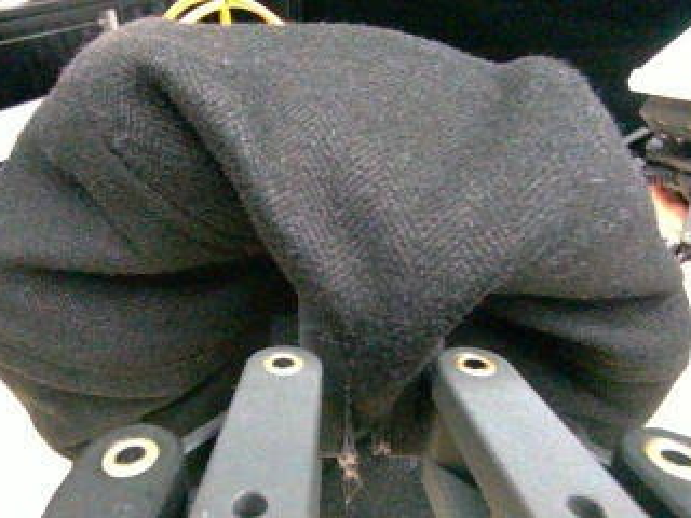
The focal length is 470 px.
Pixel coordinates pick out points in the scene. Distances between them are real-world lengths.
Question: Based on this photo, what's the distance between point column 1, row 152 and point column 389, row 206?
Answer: 182.6 centimeters

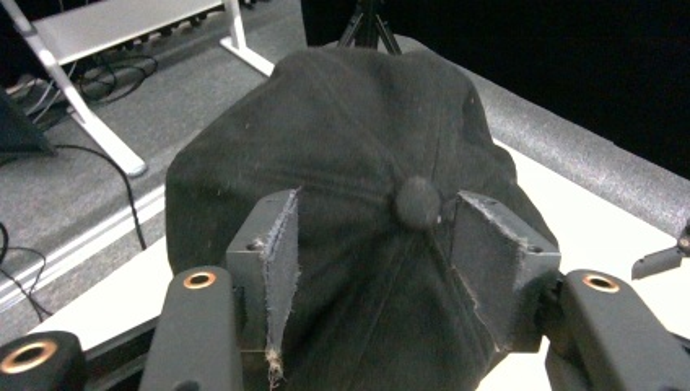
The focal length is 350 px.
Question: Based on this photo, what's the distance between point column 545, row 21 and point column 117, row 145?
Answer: 159.5 centimeters

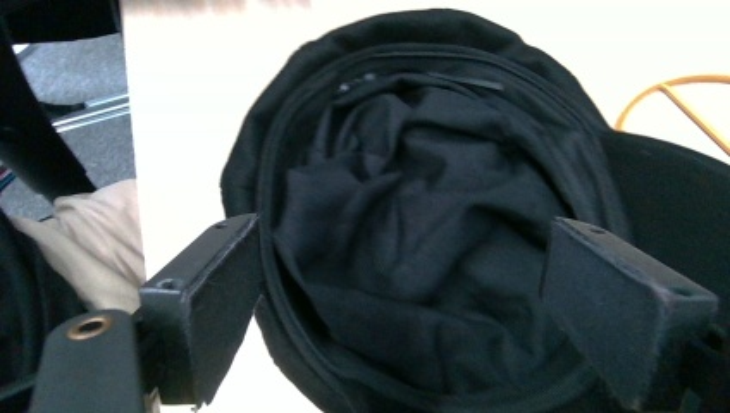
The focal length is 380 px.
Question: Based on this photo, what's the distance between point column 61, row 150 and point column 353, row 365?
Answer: 47.1 centimeters

